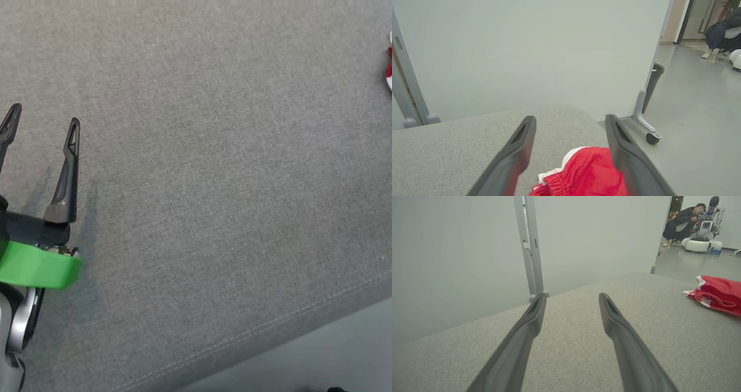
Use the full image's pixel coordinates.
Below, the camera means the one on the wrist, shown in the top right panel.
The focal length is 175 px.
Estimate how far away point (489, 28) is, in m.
0.560
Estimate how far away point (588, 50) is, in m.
0.731
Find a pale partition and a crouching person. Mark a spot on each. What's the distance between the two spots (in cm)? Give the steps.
Pale partition: pixel (515, 43), depth ≈ 61.1 cm
Crouching person: pixel (728, 29), depth ≈ 246.3 cm
Difference in the image plane ≈ 273.5 cm
Depth difference = 246.3 − 61.1 = 185.2 cm
Total distance = √(difference in the image plane² + depth difference²) = √(273.5² + 185.2²) = 330.3 cm
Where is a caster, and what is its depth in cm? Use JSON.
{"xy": [650, 138], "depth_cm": 92.9}
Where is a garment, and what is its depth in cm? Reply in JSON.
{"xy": [586, 192], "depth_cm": 20.4}
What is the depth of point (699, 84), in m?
1.805
